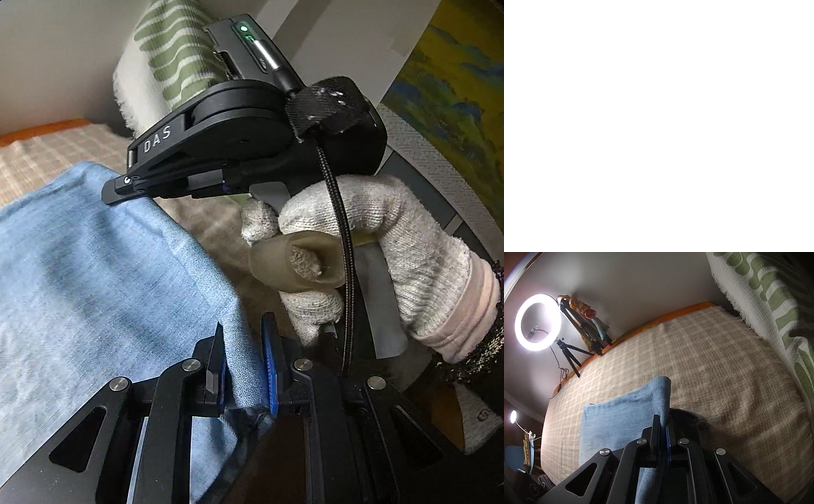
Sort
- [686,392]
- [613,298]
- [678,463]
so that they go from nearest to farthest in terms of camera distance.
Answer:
[678,463], [686,392], [613,298]

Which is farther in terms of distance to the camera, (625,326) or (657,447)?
(625,326)

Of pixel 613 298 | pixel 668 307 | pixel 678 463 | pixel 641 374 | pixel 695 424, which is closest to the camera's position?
pixel 678 463

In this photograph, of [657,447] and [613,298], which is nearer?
[657,447]

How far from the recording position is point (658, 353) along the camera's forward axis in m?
0.301

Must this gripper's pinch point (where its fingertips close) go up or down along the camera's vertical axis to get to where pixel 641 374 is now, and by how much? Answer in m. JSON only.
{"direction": "up", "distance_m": 0.063}

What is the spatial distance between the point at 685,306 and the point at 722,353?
0.312 meters

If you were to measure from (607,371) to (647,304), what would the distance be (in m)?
0.297

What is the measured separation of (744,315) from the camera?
0.228 meters

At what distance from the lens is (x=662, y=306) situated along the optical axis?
399 millimetres

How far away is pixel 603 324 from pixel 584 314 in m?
0.099

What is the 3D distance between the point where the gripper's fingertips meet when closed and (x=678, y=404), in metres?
0.083

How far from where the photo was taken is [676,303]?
39.3 centimetres

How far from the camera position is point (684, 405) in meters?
0.201

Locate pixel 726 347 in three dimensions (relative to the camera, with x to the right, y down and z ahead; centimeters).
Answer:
(14.4, -8.1, 22.3)

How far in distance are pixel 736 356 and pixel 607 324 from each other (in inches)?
19.11

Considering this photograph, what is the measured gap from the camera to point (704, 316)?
31.1cm

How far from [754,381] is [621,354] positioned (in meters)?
0.379

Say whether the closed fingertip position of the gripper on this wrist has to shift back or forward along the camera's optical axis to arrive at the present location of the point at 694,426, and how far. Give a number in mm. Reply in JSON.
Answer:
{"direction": "forward", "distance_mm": 34}

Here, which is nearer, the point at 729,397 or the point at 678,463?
the point at 678,463

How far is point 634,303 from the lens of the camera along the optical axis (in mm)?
377

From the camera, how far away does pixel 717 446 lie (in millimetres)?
143

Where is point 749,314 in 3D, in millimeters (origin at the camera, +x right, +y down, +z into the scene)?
(239, -190, 208)

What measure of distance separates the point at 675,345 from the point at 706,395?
157mm

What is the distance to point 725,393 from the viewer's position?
0.589ft

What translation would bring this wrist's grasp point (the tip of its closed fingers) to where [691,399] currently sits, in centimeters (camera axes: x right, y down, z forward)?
(5.4, -1.2, 7.2)

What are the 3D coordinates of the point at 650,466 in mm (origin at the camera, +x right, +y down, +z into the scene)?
(-7, 54, 66)
